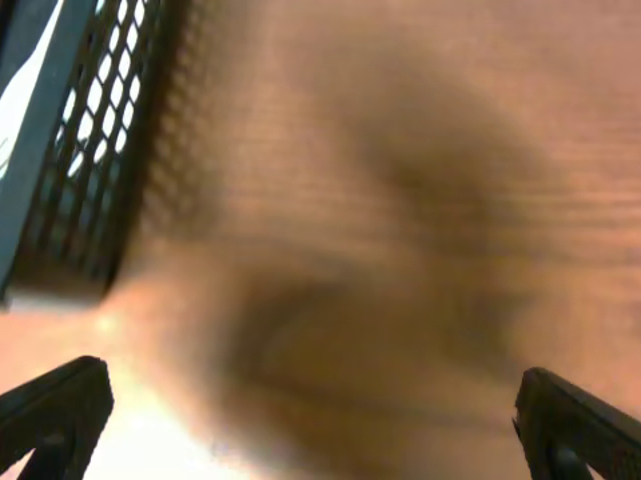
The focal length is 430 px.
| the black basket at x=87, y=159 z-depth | 0.136 metres. |
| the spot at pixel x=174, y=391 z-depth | 0.163 metres. |
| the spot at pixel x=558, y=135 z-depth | 0.209 metres. |
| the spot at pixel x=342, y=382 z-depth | 0.169 metres. |
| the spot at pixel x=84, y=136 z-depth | 0.132 metres. |
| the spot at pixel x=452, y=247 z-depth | 0.189 metres. |
